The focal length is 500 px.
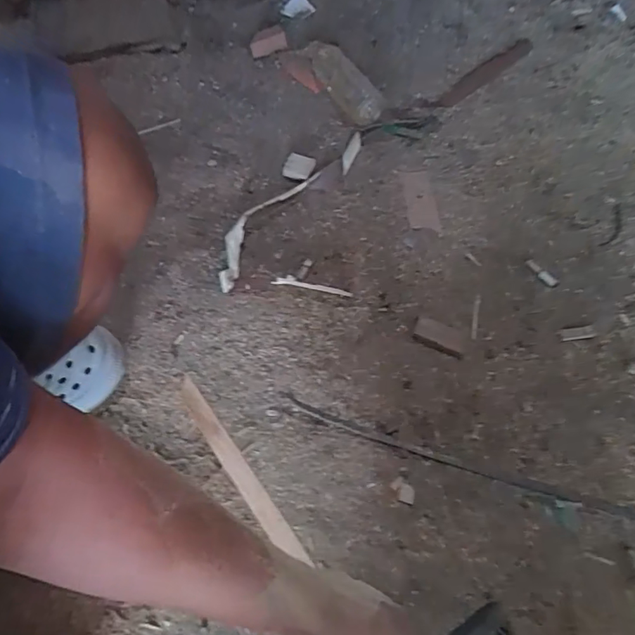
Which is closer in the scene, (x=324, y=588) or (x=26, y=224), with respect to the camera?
(x=26, y=224)

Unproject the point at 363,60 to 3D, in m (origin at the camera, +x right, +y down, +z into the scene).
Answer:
(0.085, -0.478, 0.928)

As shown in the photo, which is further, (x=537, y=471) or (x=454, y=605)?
(x=537, y=471)

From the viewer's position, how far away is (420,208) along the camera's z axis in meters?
0.754

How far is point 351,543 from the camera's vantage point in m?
0.550

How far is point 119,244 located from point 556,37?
0.930 meters

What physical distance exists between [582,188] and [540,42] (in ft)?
1.060

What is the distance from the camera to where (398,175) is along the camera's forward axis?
2.581ft

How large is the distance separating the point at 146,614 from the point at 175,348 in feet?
0.974

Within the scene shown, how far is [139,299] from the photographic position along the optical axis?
67.0 cm

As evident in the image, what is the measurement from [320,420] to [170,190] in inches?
16.42

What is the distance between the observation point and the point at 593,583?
523 mm

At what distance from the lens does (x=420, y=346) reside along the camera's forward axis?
0.663m

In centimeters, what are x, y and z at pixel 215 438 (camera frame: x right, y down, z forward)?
(-10.5, 12.4, 51.3)

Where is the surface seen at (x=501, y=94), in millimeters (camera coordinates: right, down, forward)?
(314, -381, 852)

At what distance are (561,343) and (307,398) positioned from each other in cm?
34.4

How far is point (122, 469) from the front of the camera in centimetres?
28.7

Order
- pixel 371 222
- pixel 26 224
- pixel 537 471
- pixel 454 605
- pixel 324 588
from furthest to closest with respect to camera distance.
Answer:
1. pixel 371 222
2. pixel 537 471
3. pixel 454 605
4. pixel 324 588
5. pixel 26 224

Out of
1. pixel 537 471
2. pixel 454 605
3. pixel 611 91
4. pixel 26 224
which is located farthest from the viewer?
pixel 611 91

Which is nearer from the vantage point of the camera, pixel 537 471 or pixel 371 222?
pixel 537 471

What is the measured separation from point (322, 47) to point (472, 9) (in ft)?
1.043

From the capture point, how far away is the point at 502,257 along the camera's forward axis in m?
0.709

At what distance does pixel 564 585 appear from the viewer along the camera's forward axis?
523 mm
